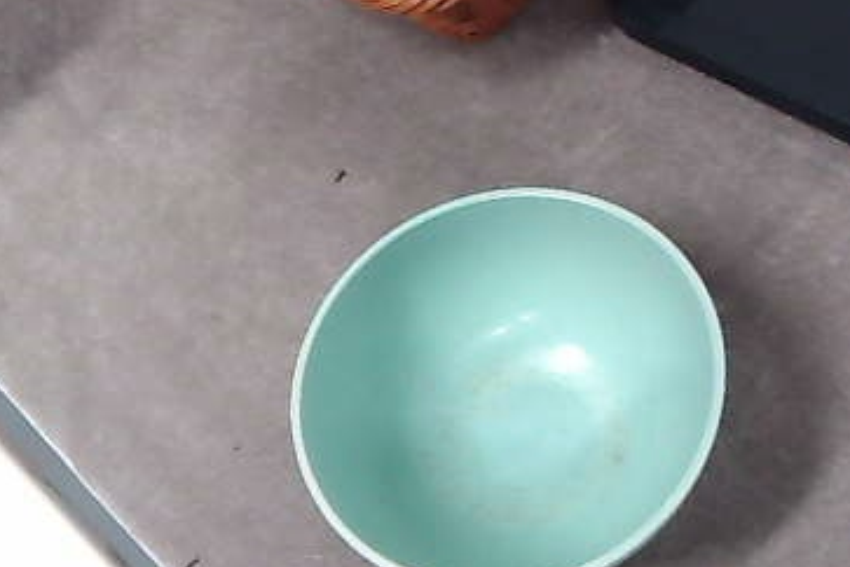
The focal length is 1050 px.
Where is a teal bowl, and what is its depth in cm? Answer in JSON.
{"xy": [506, 392], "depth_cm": 34.3}
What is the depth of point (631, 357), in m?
0.323
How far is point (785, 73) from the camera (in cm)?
34.0
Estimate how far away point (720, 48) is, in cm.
35.2
